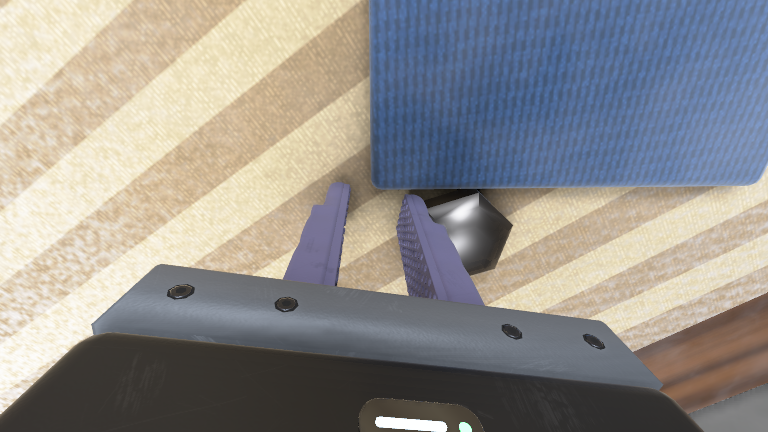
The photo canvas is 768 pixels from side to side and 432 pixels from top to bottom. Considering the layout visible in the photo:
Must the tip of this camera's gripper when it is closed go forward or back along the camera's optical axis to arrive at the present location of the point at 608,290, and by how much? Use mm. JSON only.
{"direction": "forward", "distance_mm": 34}

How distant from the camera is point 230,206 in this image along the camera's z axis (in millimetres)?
181

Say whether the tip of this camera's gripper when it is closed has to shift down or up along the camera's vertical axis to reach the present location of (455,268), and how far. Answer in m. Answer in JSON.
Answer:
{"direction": "down", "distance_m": 0.024}

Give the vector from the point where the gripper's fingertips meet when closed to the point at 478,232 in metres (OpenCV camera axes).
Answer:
(0.056, 0.014, -0.015)

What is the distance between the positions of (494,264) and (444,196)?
0.050 m

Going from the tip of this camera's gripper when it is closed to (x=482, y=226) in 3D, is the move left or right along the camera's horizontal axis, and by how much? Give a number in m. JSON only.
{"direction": "right", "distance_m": 0.059}

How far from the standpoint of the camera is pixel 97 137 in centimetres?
16.3

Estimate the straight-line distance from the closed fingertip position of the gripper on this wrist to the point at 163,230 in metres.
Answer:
0.124

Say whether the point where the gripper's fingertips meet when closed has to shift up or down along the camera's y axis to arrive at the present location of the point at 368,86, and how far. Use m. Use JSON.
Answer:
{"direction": "up", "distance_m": 0.060}

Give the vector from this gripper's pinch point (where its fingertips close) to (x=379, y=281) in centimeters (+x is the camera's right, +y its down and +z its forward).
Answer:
(0.3, 4.7, 2.2)

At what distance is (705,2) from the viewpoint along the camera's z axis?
5.50 inches

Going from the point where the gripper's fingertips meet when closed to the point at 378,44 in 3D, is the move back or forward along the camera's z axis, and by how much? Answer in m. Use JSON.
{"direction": "back", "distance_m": 0.045}

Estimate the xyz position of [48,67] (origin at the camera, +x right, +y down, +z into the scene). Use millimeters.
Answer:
(-157, -69, 149)

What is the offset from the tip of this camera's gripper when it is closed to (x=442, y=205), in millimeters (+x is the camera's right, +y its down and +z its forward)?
(38, -1, -12)

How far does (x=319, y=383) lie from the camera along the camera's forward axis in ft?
0.166

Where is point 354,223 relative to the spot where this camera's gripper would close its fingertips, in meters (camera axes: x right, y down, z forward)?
(-0.012, 0.009, 0.004)

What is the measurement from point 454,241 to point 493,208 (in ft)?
0.094

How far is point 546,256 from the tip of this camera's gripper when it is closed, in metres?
0.117

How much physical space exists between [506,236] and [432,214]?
4.5 cm

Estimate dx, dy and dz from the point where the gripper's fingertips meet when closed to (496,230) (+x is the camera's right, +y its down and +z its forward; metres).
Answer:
(0.067, 0.013, -0.012)
